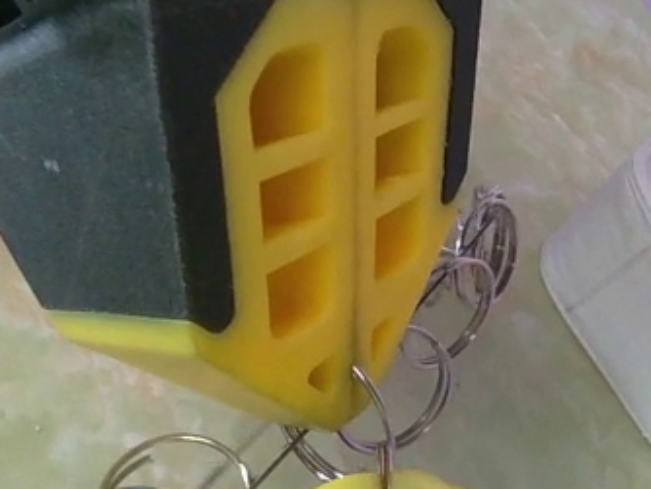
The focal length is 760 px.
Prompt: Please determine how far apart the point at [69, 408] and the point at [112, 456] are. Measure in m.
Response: About 0.026 meters.

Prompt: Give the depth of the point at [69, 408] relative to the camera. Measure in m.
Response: About 0.315 meters.

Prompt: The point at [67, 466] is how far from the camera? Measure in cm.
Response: About 30.4 centimeters.

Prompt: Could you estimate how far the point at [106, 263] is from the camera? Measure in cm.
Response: About 8.7 centimeters.

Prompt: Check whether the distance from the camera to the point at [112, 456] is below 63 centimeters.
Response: Yes.

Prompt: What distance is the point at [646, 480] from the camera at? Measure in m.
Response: About 0.391 meters.

